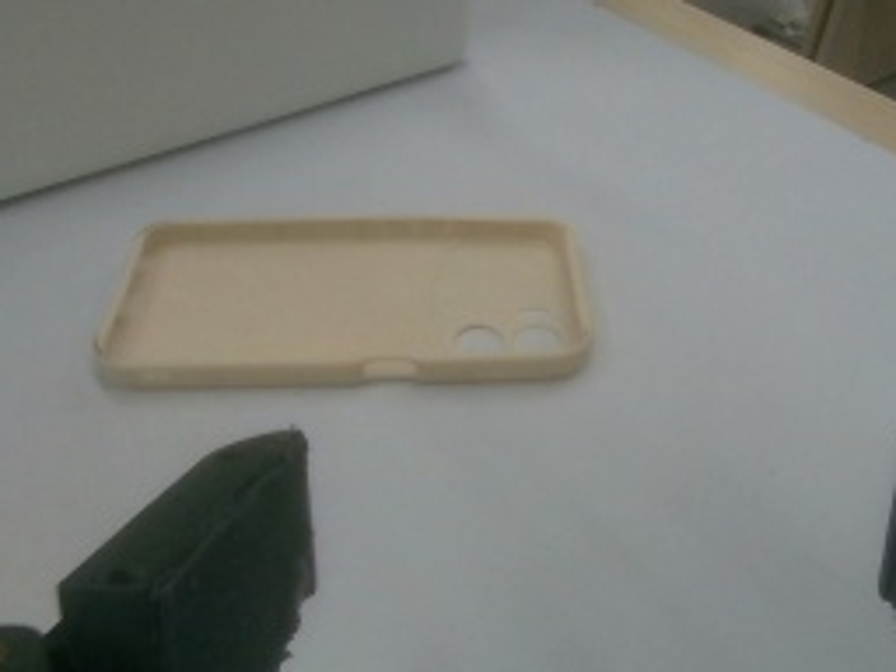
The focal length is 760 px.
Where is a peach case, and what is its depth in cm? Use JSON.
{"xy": [348, 302], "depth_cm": 28.4}
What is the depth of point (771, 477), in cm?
24.2
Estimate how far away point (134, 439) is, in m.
0.24
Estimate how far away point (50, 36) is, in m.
0.28
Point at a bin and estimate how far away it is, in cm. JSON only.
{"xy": [141, 82], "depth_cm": 31.0}
